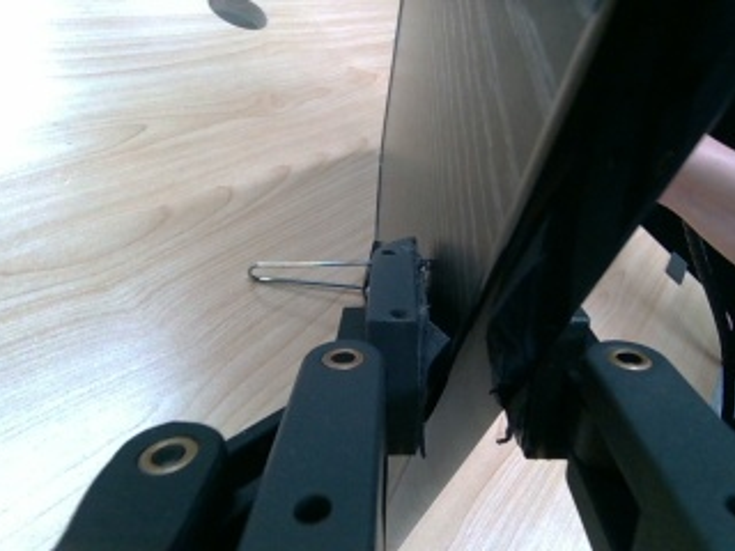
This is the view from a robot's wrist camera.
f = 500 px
Please report the distance between the lens and the point at (122, 276). Answer in inches.

Around 10.1 in

The point at (529, 476) to the point at (58, 134), how far? Answer in inches.

Around 13.0 in

the depth at the point at (35, 233)? Answer in inches.

Around 9.9 in

The point at (573, 237) and the point at (58, 134): how much farther off is the second one? Answer in inches.

Around 9.1 in

Which is nearest the camera out of the point at (329, 207) and the point at (283, 301)?

The point at (283, 301)

What's the range from the camera to the point at (529, 476)? Answer in inches.

Around 11.2 in

